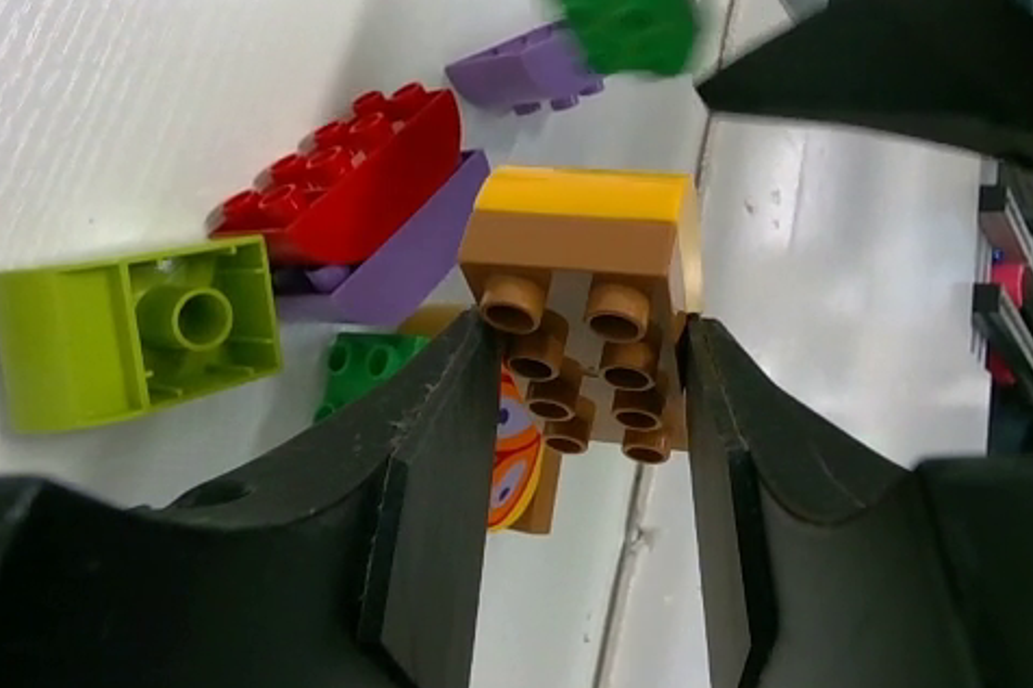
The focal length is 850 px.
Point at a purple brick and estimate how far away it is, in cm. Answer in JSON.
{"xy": [539, 68], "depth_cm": 25.8}
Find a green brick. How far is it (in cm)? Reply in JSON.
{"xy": [113, 339], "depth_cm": 16.5}
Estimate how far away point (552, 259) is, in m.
0.12
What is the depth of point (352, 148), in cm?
22.2
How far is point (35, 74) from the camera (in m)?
0.17
